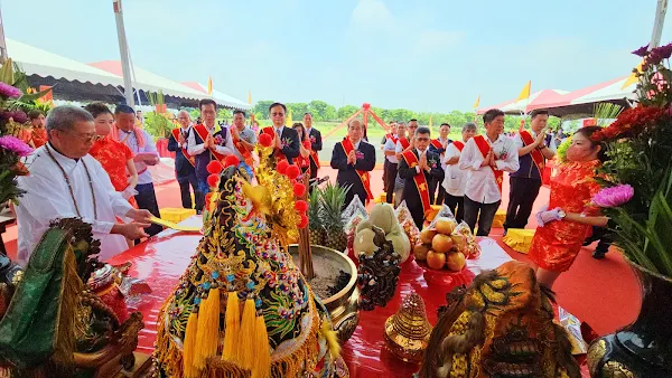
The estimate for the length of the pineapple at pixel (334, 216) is 1.1 ft.
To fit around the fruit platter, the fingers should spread 0.9 ft.
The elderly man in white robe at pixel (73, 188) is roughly 1.5 ft across.
